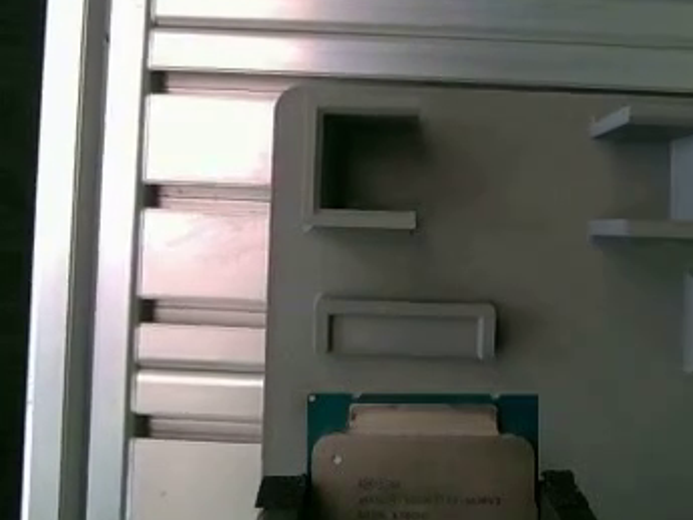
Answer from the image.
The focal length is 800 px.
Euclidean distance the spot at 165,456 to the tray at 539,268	14 centimeters
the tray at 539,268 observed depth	27 centimeters
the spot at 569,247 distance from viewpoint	27 centimeters
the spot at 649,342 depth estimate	27 centimeters
